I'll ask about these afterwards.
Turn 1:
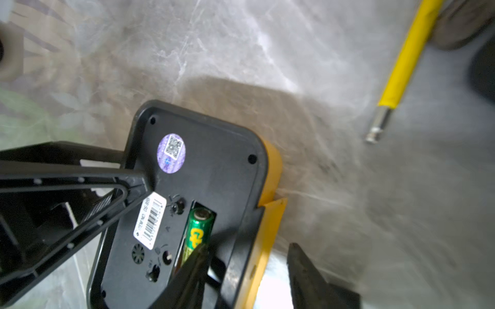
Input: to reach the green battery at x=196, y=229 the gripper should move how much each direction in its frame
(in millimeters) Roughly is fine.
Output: Should be 27 millimetres to the left, 12 millimetres up and 4 millimetres forward.
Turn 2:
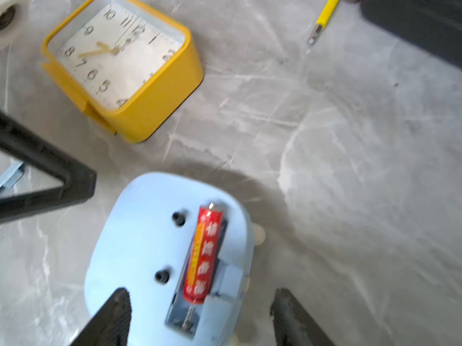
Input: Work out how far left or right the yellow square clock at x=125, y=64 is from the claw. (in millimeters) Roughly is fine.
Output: From here, 69 millimetres to the left.
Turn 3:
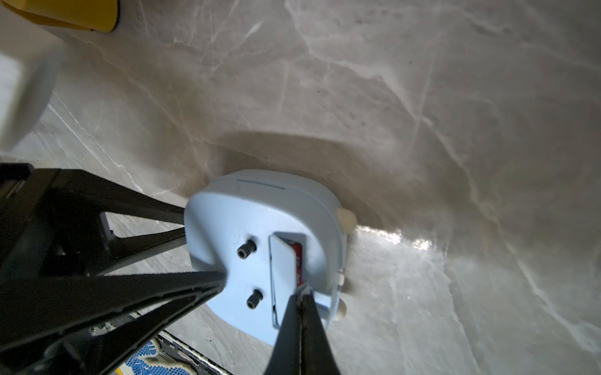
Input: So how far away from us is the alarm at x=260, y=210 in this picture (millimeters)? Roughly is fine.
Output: It's roughly 98 millimetres from the lens.
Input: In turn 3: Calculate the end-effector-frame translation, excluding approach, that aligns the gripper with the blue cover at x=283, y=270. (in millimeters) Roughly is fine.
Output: Shift 8 millimetres to the left and 9 millimetres up.
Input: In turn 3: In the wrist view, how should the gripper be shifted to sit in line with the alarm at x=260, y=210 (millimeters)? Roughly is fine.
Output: Shift it 19 millimetres to the left and 34 millimetres up.
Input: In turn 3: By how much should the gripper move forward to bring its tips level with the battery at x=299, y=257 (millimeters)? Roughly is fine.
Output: 11 millimetres in the pointing direction.
